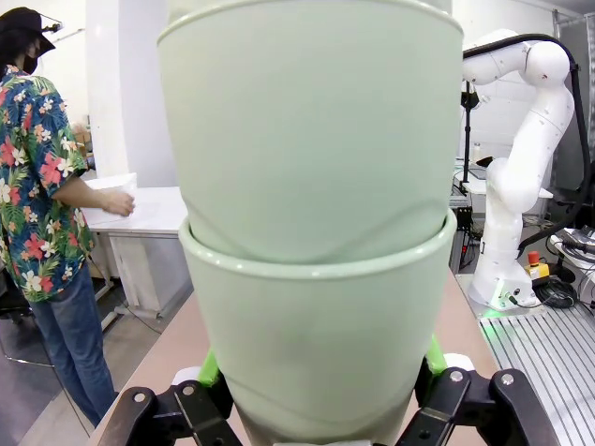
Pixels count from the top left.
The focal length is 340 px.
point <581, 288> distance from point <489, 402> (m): 1.118
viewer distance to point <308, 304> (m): 0.073
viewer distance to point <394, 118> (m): 0.061
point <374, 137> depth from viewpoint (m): 0.061
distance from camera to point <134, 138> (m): 1.790
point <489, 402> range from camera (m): 0.079
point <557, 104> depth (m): 0.574
